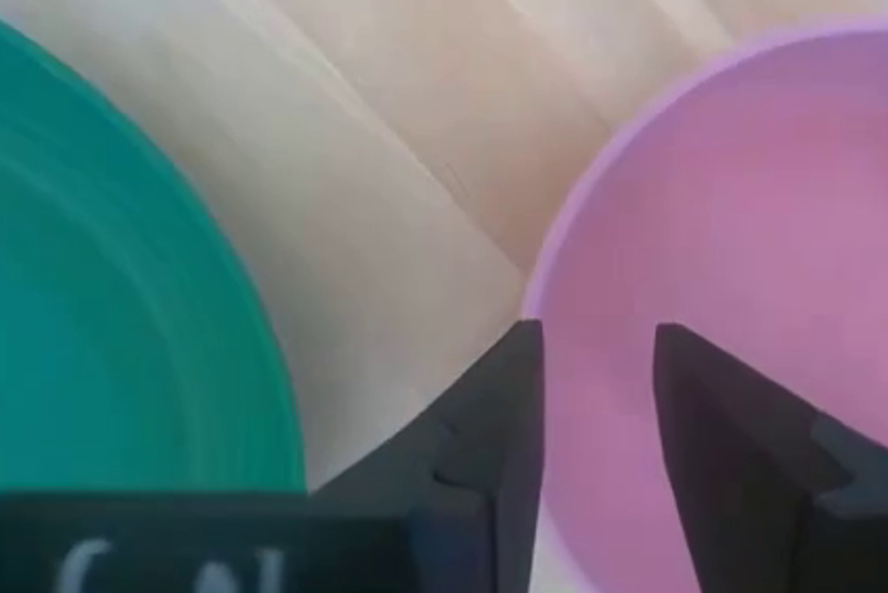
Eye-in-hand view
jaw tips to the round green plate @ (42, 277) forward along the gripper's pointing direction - 0.068 m
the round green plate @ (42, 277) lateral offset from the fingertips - Left: 0.143 m
